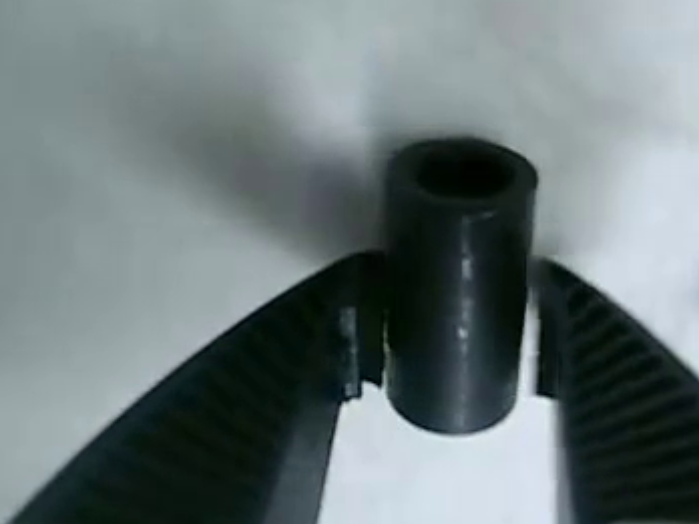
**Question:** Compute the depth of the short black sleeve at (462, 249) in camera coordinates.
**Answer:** 4.4 inches.

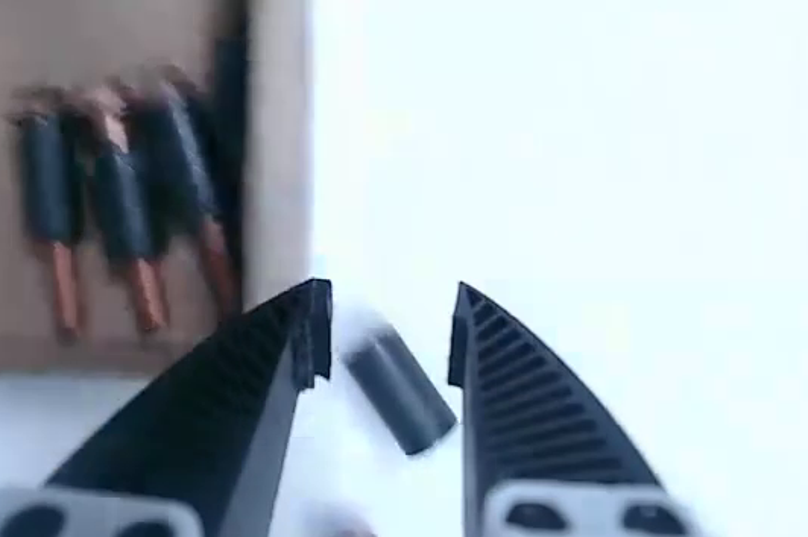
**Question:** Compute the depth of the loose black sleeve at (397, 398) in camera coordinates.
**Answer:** 7.4 inches.

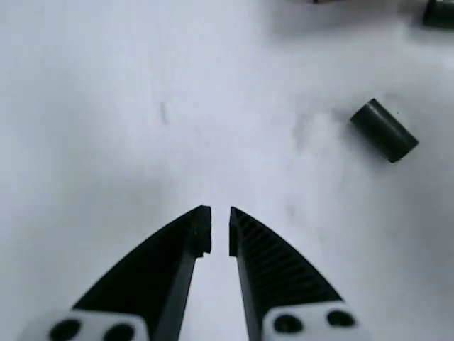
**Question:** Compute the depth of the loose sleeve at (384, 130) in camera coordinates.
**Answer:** 6.8 inches.

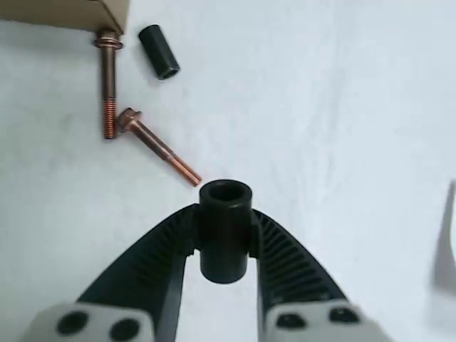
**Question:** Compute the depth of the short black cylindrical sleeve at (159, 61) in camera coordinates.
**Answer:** 8.8 inches.

